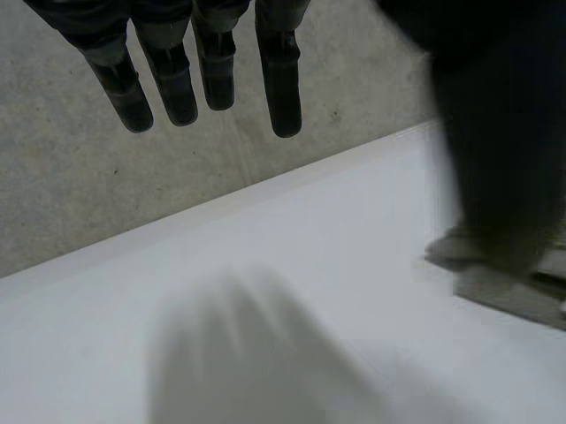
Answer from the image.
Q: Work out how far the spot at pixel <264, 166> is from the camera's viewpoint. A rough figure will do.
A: 65cm
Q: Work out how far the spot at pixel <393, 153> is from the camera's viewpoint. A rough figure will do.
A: 62cm
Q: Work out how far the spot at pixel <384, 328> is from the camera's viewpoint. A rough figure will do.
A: 27cm
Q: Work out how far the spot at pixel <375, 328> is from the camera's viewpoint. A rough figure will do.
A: 27cm
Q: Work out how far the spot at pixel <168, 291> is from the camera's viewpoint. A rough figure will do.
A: 39cm
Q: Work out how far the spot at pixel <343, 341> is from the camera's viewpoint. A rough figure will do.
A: 27cm
